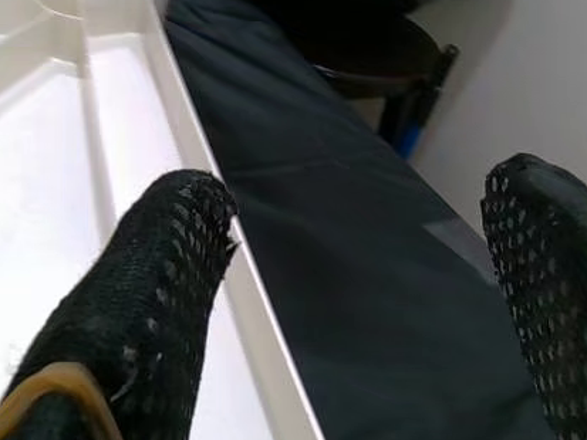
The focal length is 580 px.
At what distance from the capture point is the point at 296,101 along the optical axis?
0.45 meters

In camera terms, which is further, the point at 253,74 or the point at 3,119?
the point at 253,74

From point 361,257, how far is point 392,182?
9.3cm

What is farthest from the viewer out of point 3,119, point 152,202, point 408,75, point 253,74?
point 408,75

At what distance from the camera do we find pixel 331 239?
0.33 meters

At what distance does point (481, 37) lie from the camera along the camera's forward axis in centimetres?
80.5

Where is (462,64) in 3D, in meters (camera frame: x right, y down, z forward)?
(0.255, -0.234, 0.826)

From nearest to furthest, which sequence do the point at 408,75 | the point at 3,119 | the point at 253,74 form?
the point at 3,119 < the point at 253,74 < the point at 408,75

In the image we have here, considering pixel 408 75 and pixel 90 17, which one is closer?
pixel 90 17

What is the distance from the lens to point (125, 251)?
0.07 meters

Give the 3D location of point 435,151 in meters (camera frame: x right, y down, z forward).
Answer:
(0.223, -0.109, 0.871)

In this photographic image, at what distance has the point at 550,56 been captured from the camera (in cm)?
76.6

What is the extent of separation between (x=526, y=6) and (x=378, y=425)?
28.29 inches

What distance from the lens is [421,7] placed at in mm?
761

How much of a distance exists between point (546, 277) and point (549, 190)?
0.01m

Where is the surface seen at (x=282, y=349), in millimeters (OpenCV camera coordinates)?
(-4, 48, 215)

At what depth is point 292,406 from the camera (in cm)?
20.6

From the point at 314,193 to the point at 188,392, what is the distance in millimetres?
291

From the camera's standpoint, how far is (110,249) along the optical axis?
0.241 ft

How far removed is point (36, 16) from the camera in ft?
1.32

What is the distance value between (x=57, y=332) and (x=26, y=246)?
0.20 m

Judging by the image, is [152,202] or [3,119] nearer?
[152,202]

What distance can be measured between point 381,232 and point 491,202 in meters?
0.25
